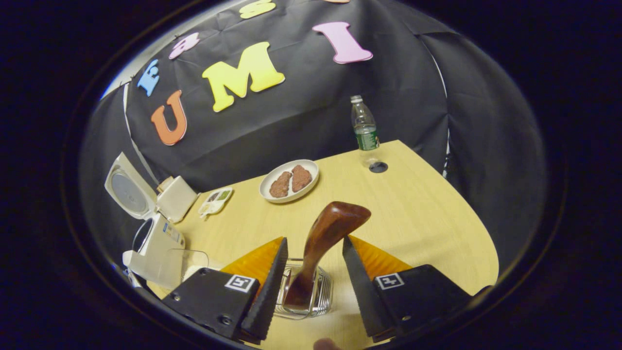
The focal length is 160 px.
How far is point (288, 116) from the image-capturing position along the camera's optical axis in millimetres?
572

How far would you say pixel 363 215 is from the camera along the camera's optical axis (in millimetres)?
94

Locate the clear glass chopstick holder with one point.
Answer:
(315, 296)

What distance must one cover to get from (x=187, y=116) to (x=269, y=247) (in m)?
0.830

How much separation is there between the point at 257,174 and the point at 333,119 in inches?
17.30

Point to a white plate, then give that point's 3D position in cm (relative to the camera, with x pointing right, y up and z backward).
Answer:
(289, 181), at (-6.8, -1.0, -49.3)

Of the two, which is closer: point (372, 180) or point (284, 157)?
point (372, 180)

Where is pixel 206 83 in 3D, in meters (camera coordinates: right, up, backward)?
(-0.487, 0.500, -0.471)

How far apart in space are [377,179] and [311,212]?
0.188 m

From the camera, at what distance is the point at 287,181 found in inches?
19.05

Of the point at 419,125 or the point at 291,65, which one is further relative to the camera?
the point at 419,125

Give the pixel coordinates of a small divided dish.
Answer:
(215, 201)

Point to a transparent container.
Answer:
(187, 260)

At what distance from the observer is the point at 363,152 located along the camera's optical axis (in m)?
0.394

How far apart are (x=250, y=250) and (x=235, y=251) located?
50 millimetres

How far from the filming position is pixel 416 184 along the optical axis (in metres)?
0.300

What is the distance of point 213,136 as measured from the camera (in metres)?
0.605

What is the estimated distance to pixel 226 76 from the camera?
0.469 meters

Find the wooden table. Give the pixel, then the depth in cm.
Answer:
(427, 218), 22.0 cm

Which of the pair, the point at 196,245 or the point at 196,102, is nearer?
the point at 196,245

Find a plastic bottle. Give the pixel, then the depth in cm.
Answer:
(364,124), 34.9 cm

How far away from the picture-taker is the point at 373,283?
0.209 feet

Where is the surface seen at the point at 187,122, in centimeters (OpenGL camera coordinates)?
(-62.4, 31.8, -55.3)
